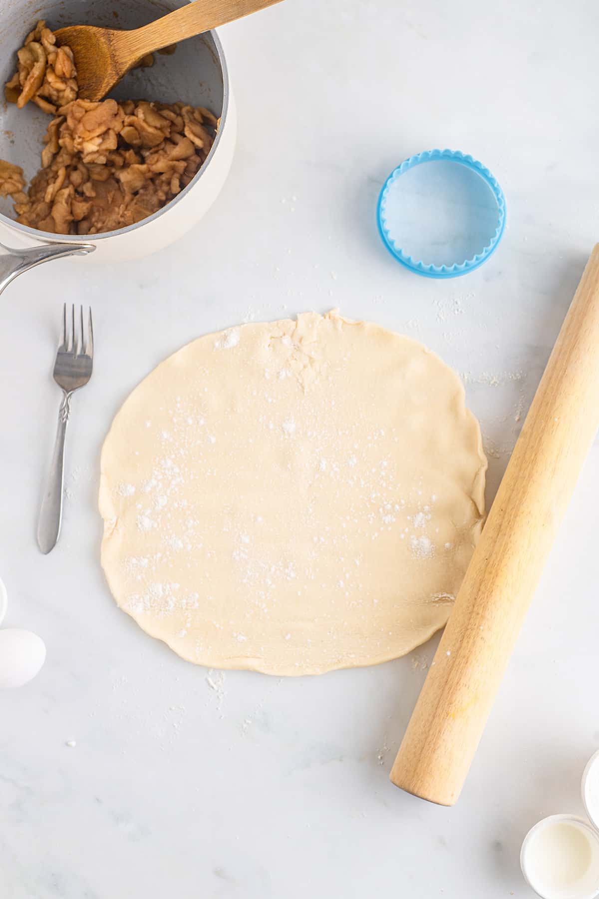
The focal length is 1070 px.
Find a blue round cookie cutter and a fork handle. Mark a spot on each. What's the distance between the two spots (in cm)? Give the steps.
Blue round cookie cutter: at (456, 265), depth ≈ 77.3 cm
Fork handle: at (54, 485), depth ≈ 79.1 cm
Difference in the image plane ≈ 33.5 cm
Depth difference = 79.1 - 77.3 = 1.8 cm
Straight-line distance = √(difference in the image plane² + depth difference²) = √(33.5² + 1.8²) = 33.5 cm
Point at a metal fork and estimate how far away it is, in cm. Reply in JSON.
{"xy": [68, 383], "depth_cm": 79.6}
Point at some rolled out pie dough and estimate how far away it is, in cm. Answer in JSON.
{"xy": [294, 495], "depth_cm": 78.0}
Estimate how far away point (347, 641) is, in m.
0.770
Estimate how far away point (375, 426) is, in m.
0.780
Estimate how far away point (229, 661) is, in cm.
77.0
